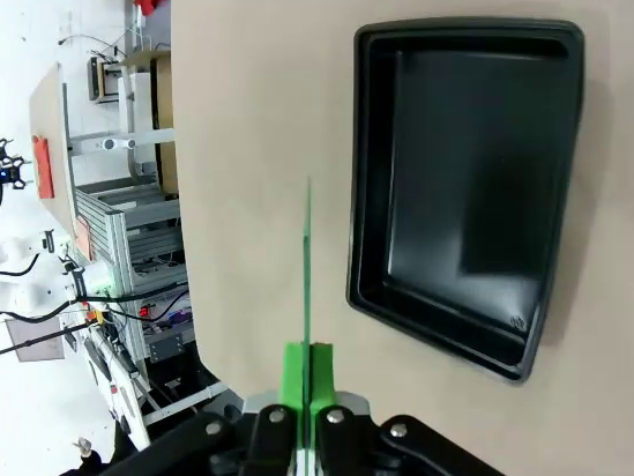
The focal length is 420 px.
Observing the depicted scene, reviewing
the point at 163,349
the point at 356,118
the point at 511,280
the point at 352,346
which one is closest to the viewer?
the point at 511,280

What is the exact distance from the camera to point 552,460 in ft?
0.72

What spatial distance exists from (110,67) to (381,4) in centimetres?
274.3

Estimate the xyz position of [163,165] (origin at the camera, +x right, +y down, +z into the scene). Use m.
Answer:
(-0.657, -0.315, 1.679)

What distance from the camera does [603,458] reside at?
19.1 cm

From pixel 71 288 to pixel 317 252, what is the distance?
1.34 m

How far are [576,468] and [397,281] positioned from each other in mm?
188

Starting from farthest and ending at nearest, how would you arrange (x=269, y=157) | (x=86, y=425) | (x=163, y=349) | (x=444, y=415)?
(x=86, y=425), (x=163, y=349), (x=269, y=157), (x=444, y=415)

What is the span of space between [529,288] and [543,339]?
0.109 ft

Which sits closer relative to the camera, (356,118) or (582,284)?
(582,284)

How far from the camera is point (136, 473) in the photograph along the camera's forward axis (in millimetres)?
79

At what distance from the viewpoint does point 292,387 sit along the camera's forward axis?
119 mm

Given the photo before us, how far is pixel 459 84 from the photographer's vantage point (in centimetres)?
22.8

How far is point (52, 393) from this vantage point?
234.3cm

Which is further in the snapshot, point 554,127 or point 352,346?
point 352,346

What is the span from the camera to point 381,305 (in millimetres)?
278

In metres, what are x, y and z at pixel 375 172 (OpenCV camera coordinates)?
(0.039, -0.043, 0.269)

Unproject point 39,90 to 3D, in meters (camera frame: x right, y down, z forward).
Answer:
(-1.133, -0.625, 1.363)

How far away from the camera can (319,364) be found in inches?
5.11

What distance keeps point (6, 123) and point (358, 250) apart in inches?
114.64

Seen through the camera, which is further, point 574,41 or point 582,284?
point 582,284

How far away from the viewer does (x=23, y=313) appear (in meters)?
1.17

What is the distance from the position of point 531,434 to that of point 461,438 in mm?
60
